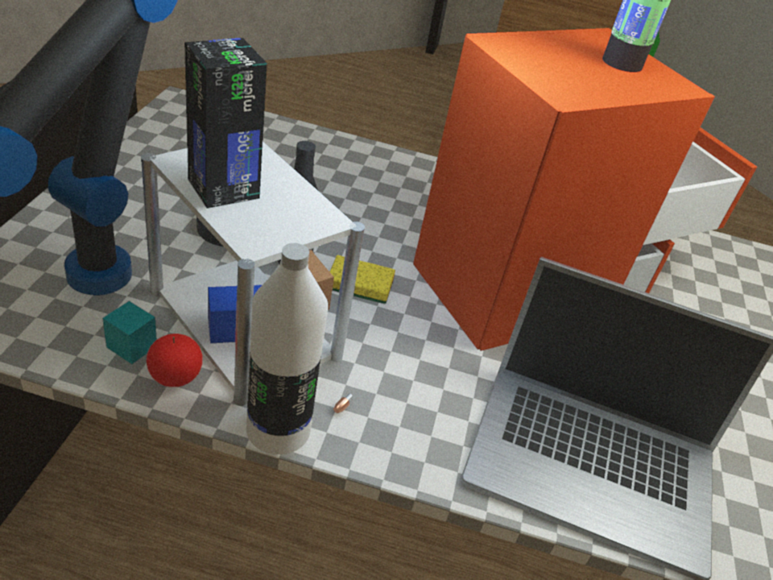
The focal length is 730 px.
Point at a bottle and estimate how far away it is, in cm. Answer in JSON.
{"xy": [285, 354], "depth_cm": 84.4}
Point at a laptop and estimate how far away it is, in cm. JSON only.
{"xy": [614, 415], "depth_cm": 110.2}
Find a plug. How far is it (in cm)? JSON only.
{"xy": [342, 403], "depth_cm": 103.1}
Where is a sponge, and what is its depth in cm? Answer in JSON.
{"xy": [367, 279], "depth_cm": 123.0}
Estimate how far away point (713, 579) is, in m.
0.93
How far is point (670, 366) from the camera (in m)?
1.04
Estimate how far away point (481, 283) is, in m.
1.13
